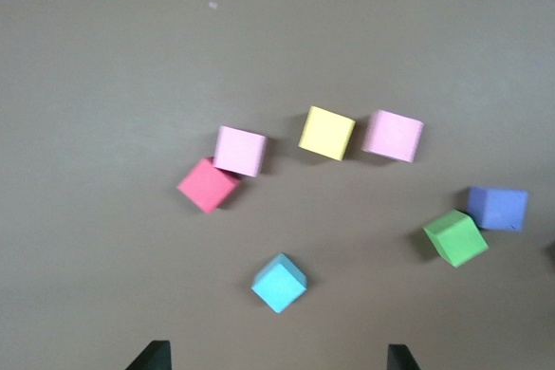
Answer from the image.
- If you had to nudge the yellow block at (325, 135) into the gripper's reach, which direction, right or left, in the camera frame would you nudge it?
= left
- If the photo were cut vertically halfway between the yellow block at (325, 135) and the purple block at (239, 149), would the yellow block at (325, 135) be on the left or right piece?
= right
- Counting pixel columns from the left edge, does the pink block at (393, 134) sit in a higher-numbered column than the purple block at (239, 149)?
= yes
